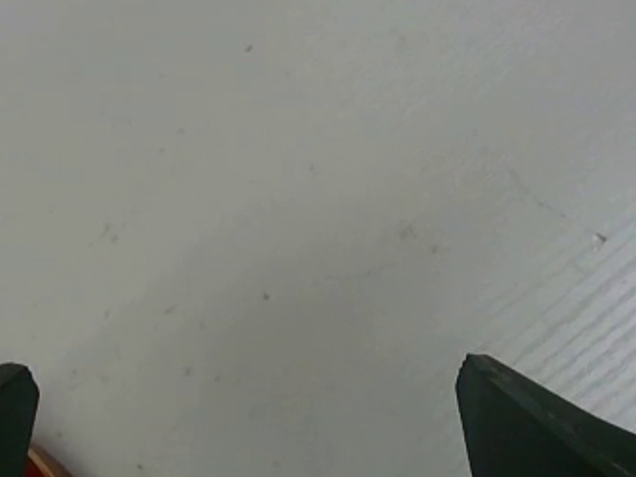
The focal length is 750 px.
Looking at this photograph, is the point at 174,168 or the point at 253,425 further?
the point at 174,168

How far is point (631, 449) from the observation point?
9.5 cm

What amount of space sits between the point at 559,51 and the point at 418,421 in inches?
5.51

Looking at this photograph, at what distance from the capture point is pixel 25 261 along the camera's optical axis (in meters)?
0.363

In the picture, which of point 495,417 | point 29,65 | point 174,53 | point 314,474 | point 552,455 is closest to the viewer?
point 552,455

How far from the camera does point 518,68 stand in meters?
0.278

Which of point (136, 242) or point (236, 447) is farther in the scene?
point (136, 242)

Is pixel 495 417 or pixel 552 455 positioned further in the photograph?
pixel 495 417

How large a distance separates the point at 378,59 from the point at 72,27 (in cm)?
18.9

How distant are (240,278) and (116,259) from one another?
6.9 cm

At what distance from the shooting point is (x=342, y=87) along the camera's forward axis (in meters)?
0.310

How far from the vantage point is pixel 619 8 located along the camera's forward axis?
0.268 meters

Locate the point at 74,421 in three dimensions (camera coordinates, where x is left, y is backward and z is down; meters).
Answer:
(0.108, -0.318, 0.081)

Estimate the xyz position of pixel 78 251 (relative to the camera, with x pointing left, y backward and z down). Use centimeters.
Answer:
(11.5, -34.8, 0.6)

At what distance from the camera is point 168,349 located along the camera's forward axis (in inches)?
12.11

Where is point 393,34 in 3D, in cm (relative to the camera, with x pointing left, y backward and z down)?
(-3.0, -30.7, -8.2)

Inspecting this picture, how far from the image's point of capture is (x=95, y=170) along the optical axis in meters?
0.360

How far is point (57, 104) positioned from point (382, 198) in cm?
19.9

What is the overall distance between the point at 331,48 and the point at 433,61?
1.85 inches

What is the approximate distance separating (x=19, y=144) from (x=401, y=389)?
0.832ft

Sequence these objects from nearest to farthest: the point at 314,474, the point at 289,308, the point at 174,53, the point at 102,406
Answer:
1. the point at 314,474
2. the point at 289,308
3. the point at 102,406
4. the point at 174,53

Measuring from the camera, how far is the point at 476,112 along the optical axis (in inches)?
11.01

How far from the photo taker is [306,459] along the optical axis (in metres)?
0.266
